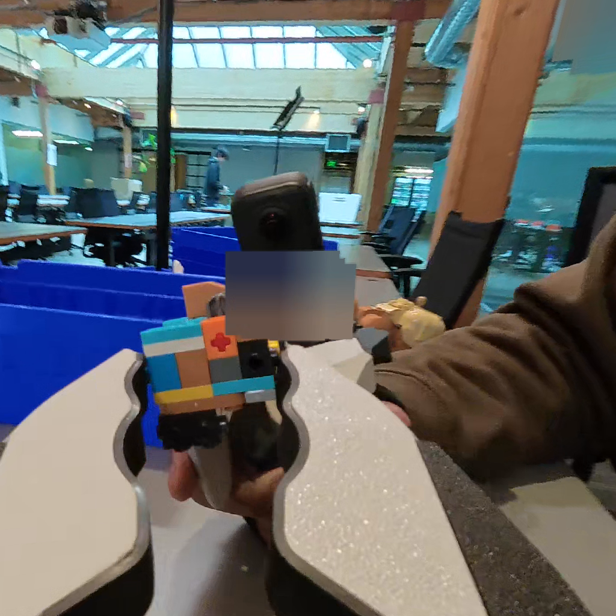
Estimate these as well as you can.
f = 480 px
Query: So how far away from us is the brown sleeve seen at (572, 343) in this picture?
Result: 38.5 centimeters.
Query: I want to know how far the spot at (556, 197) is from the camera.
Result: 521.7 centimeters.
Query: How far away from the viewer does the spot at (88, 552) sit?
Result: 6.1 centimeters.
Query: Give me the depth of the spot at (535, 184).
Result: 532.8 centimeters.
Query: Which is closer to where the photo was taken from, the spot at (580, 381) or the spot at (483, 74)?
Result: The spot at (580, 381).
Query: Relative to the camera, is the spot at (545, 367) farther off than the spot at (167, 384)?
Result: Yes.
